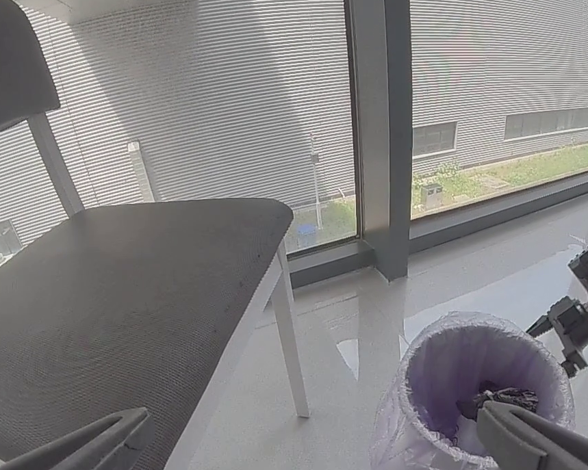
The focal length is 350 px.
Input: How far away does the spot at pixel (408,293) sit from the point where this was shot, in centimeters? A rough figure will do. Don't use digits.
Output: ninety-one centimetres
Input: If I'm looking through this camera, how far away is the spot at pixel (417,111), in centimeters? A rough figure will do. Don't use digits.
Output: ninety-three centimetres
Input: Could you estimate how far the spot at pixel (324,202) is from the camera, in centimeters? A rough figure will do. Don't use digits.
Output: ninety-eight centimetres
Input: What's the camera's distance to the spot at pixel (400,405), in centimeters? A rough figure will do. Don't use digits.
Output: thirty-nine centimetres
